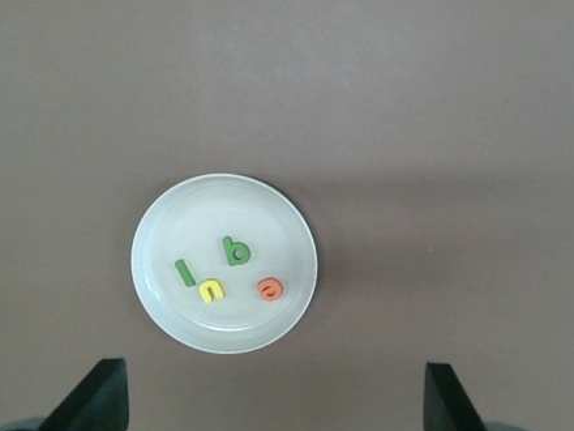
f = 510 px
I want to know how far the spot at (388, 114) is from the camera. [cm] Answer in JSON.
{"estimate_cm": 52.0}
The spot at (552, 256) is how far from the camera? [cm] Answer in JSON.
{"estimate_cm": 53.5}
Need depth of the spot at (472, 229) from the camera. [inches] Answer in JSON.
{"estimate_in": 21.1}
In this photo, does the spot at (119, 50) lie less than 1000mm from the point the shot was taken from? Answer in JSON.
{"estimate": true}
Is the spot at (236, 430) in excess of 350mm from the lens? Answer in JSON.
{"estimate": true}
